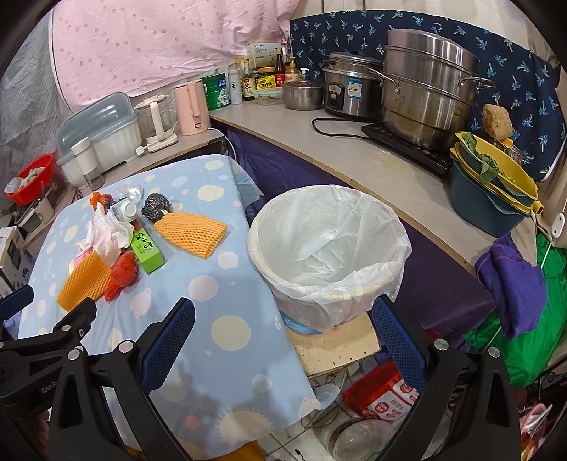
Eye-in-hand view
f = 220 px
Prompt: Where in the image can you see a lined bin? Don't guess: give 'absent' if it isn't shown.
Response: [328, 255]

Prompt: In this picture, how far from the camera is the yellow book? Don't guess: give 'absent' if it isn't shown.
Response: absent

